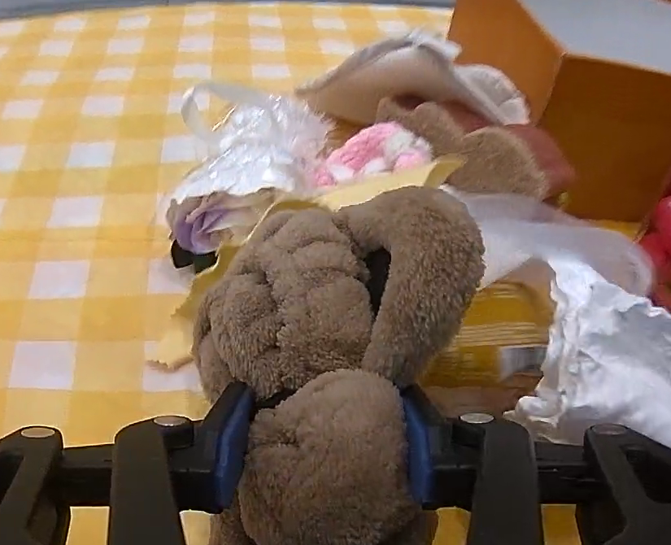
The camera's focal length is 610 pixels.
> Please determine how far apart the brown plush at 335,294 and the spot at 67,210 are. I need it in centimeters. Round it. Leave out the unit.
25
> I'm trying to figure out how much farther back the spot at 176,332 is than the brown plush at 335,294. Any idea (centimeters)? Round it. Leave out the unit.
14
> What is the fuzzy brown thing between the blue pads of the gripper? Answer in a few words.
A plush toy
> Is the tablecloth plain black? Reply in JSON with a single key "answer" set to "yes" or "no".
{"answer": "no"}
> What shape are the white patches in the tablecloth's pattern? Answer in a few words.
Square
